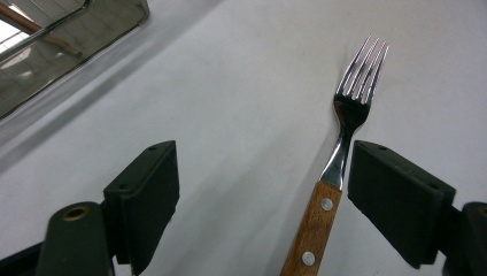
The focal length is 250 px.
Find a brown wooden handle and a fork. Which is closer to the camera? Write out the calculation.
Brown wooden handle: at (307, 251), depth ~ 11.6 cm
Fork: at (354, 94), depth ~ 16.5 cm
Comparison: 11.6 < 16.5
Closer to the camera: brown wooden handle
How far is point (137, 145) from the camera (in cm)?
13.7
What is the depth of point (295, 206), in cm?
13.4
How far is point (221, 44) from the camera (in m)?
0.170
